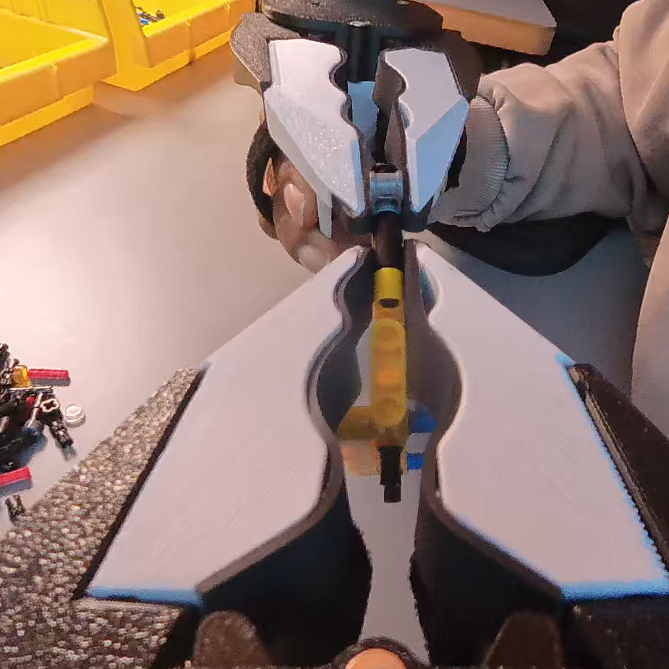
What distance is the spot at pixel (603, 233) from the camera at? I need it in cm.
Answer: Approx. 41.9 cm
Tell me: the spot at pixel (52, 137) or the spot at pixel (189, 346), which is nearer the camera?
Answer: The spot at pixel (189, 346)
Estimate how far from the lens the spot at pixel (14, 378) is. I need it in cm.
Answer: Approx. 27.1 cm
